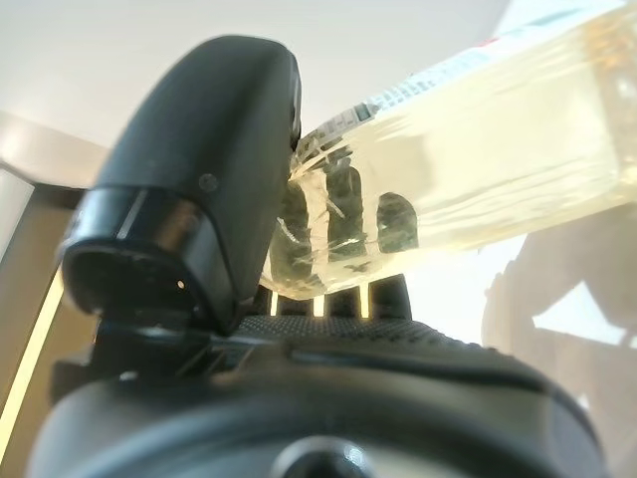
- Please determine how far apart the point at (441, 53) and the point at (123, 297) are. Answer in m. Number only.
= 0.287
- If you measured from the camera, would the point at (411, 142) or the point at (448, 49) be closer?
= point at (411, 142)
- If you measured from the camera, how much farther would the point at (577, 62) be than the point at (123, 297)? Answer in m. Number only.
= 0.023
- Depth to the point at (422, 63), please. Answer in m. Number only.
= 0.253
- Can you tell how far the point at (107, 190) is from the camera? Answer in m. Number only.
= 0.048
- Estimate the camera's range to the point at (441, 53). Answer in m. Number only.
= 0.241
